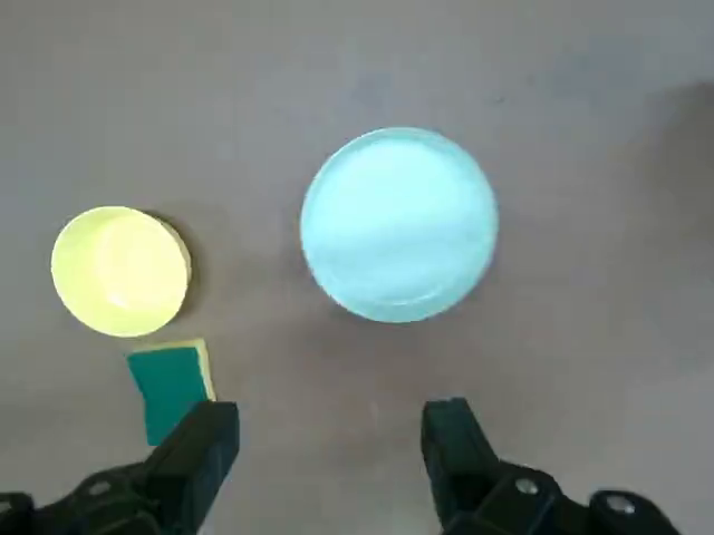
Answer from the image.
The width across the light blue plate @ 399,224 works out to 185 millimeters.
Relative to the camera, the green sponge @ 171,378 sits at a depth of 442 millimeters.
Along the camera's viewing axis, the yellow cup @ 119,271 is 419 millimeters out.
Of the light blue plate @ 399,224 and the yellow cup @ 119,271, the yellow cup is taller.
